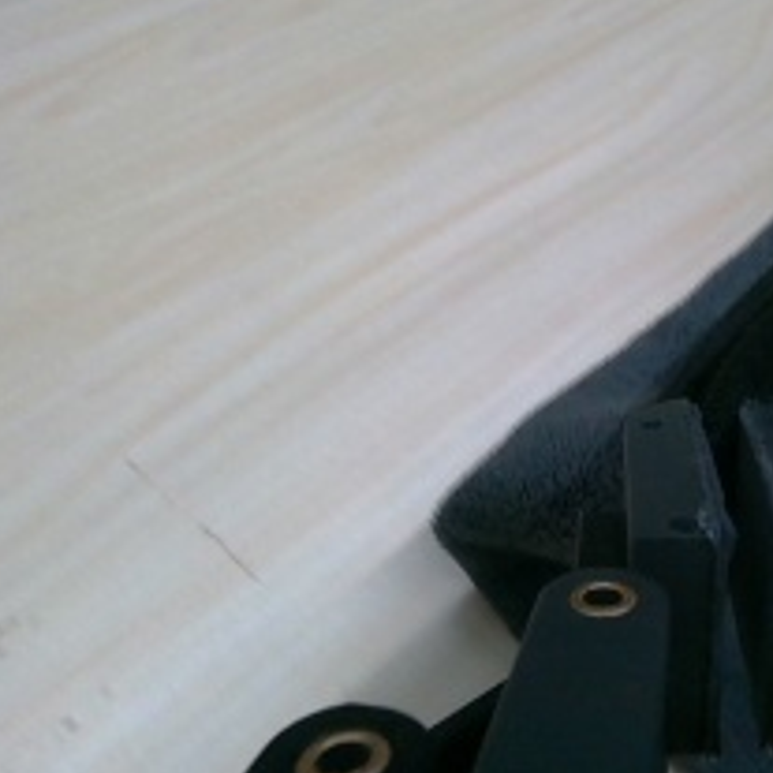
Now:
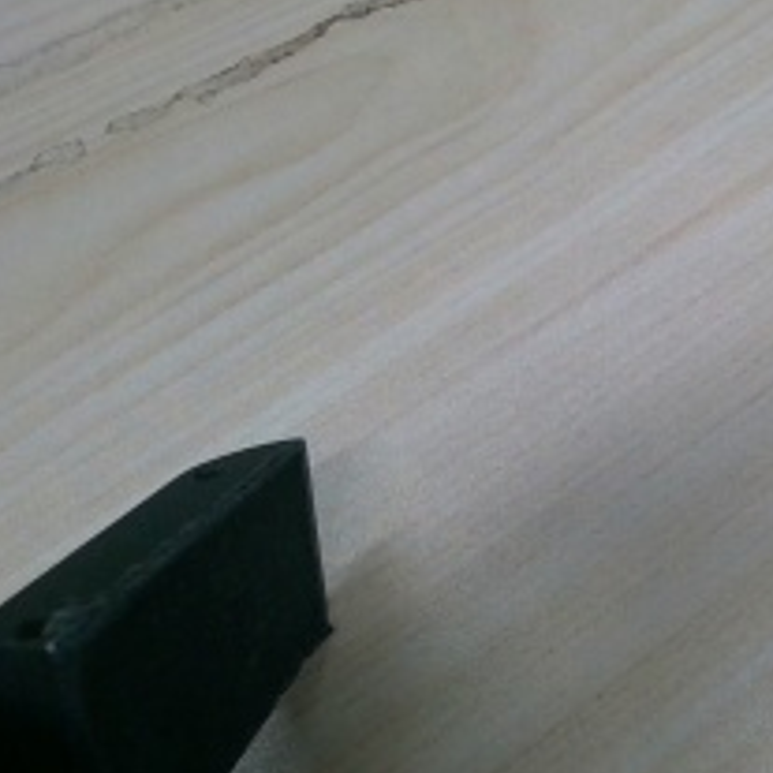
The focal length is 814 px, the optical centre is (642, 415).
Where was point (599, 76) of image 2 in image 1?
out of view
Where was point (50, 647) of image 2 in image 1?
on the gripper
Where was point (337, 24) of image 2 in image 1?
out of view
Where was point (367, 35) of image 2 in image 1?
out of view
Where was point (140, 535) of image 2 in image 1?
on the gripper
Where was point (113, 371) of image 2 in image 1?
out of view
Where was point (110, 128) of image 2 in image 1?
out of view
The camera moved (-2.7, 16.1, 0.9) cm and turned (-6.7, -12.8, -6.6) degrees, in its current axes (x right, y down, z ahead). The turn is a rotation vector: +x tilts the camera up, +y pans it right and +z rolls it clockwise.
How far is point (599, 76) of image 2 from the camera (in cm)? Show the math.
Match in image 1: out of view, so can't triangulate
Depth by eye ≈ 13.9 cm
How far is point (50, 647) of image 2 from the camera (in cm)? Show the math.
Match in image 1: it moves with the camera, so can't triangulate
Depth by eye ≈ 5.2 cm
